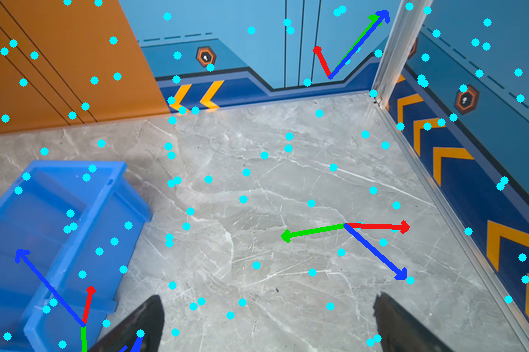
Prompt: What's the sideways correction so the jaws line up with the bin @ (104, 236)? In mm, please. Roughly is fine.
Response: 227 mm to the left to line up with the bin @ (104, 236).

